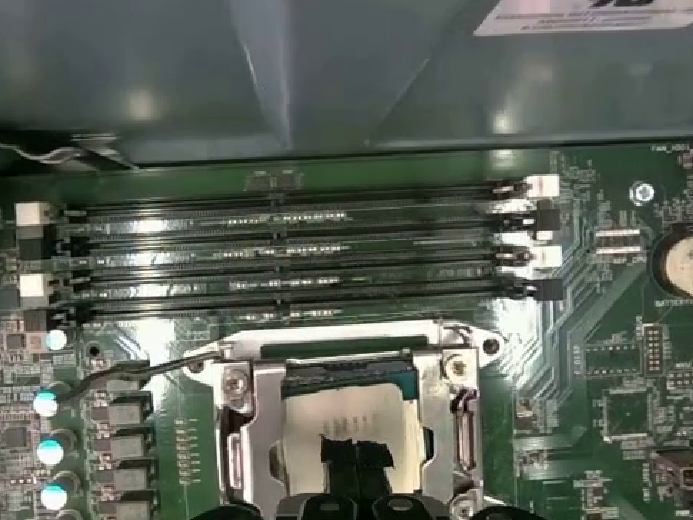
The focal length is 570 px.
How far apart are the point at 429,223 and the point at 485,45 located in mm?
100

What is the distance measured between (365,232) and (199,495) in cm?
10.1

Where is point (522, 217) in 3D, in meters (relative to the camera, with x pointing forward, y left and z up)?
(0.175, -0.053, 0.013)

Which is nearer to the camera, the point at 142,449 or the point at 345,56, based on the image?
the point at 345,56

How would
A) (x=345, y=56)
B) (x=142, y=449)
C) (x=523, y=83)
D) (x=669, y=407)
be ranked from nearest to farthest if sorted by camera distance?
1. (x=345, y=56)
2. (x=523, y=83)
3. (x=142, y=449)
4. (x=669, y=407)

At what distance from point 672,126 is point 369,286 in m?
0.102

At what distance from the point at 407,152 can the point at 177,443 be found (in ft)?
0.388

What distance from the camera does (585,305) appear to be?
0.191 m

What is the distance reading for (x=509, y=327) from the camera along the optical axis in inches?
7.43

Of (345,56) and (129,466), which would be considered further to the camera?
(129,466)

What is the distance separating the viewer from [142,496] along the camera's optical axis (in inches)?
6.97

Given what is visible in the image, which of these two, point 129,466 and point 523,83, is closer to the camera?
point 523,83

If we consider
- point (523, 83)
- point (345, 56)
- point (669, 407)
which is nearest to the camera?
point (345, 56)

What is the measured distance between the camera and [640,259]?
0.191 metres

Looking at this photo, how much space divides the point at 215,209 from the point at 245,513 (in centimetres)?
9.5

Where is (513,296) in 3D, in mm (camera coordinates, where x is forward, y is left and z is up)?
(184, -53, -12)

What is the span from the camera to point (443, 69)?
9.6 centimetres

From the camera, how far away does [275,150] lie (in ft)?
0.570

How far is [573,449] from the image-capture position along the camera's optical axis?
0.633 feet

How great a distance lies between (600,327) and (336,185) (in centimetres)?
10.0

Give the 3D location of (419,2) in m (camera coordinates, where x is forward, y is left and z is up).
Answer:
(0.068, -0.009, 0.031)

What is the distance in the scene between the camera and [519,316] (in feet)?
0.619

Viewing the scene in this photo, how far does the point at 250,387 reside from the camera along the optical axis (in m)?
0.179
